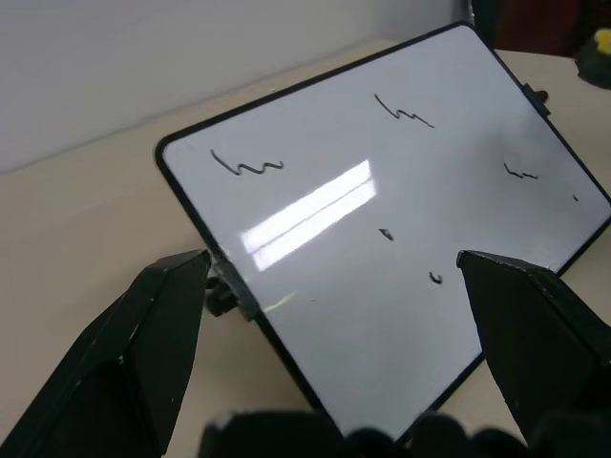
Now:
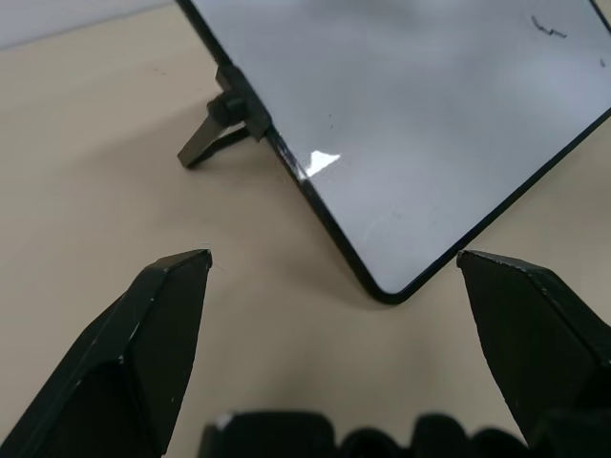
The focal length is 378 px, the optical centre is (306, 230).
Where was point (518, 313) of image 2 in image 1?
on the gripper
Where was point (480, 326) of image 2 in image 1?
on the gripper
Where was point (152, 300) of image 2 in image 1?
on the gripper
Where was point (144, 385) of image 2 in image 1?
on the gripper
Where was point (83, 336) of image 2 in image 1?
on the gripper
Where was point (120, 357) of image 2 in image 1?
on the gripper
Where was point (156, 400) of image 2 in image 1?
on the gripper
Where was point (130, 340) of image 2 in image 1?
on the gripper
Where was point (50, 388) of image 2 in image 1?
on the gripper
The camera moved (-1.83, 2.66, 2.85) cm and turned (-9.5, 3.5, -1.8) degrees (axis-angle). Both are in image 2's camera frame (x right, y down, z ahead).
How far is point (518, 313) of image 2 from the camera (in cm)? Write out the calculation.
Same point in image 1: it moves with the camera, so can't triangulate
Depth by eye: about 7.6 cm
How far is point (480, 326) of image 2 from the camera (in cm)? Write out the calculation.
Same point in image 1: it moves with the camera, so can't triangulate
Depth by eye: about 9.2 cm
